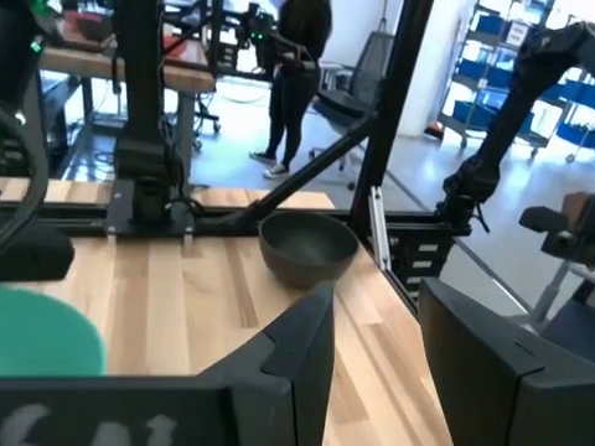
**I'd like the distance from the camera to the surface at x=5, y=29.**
Around 230 mm.

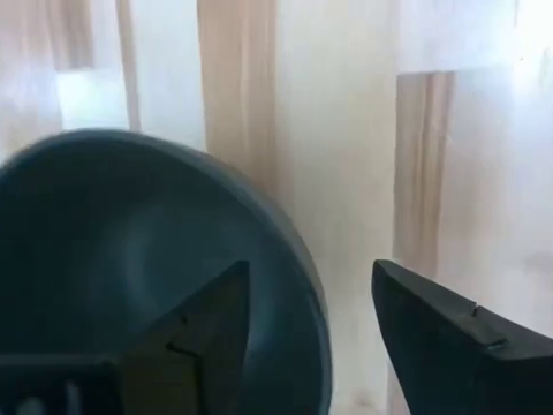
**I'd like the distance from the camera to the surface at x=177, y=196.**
Around 168 mm.

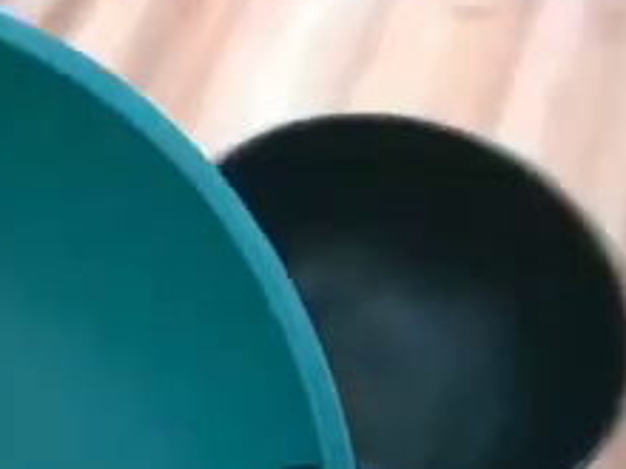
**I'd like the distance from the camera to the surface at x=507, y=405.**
Around 315 mm.

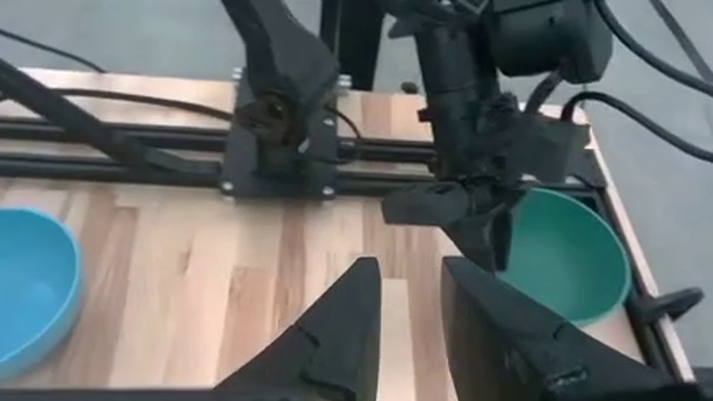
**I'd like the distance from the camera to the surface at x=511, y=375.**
Around 78 mm.

